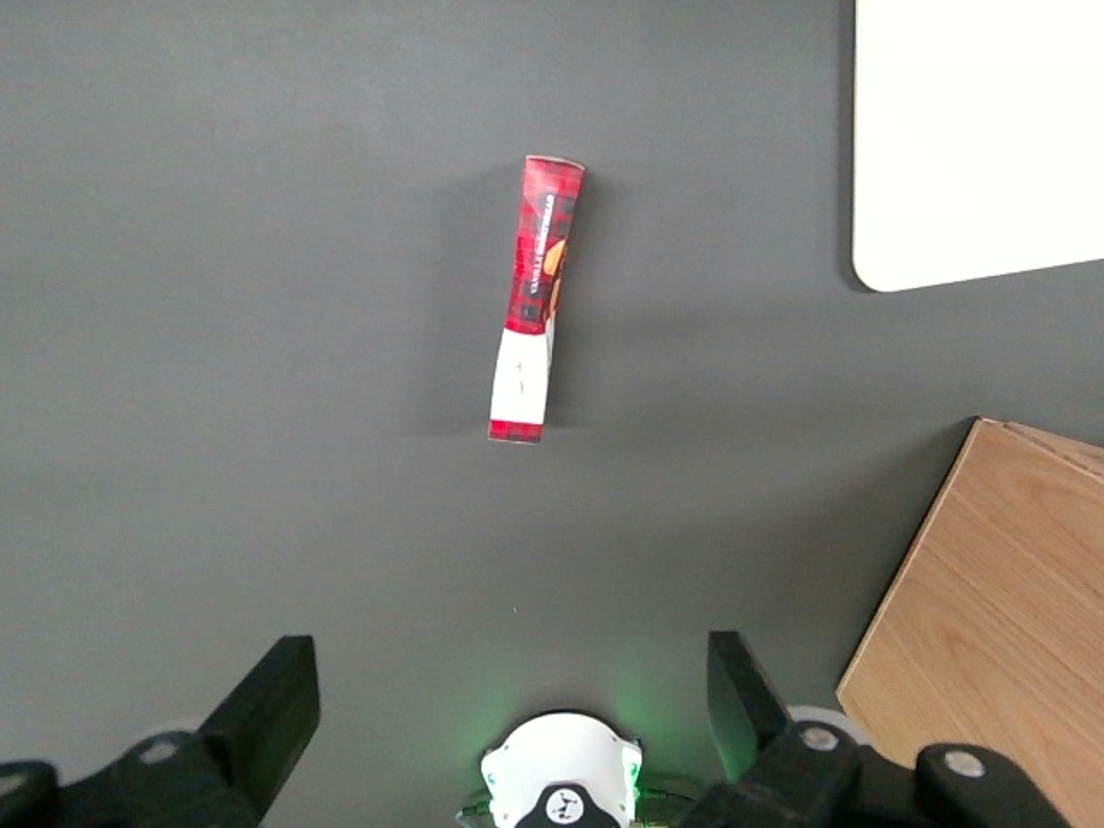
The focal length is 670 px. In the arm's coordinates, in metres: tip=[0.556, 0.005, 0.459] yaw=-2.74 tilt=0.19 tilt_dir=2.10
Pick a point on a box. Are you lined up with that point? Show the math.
Box: pixel (533, 297)
Spot straight below the gripper: (523, 330)
Gap right in the image ~ 0.008 m
Gap up in the image ~ 0.023 m
Image right, in the arm's axes = (cos(yaw), sin(yaw)) = (cos(-2.74), sin(-2.74)) = (-0.920, -0.391)
Image up, in the arm's axes = (-sin(yaw), cos(yaw)) = (0.391, -0.920)
Move = gap right * image right + gap up * image up = 0.008 * (-0.920, -0.391) + 0.023 * (0.391, -0.920) = (0.002, -0.024) m
New position = tip + move = (0.556, 0.005) + (0.002, -0.024) = (0.558, -0.019) m
Length of the move = sqrt(0.002**2 + (-0.024)**2) = 0.024 m
Lined up (within 0.02 m)? 0.024 >= 0.02, so no
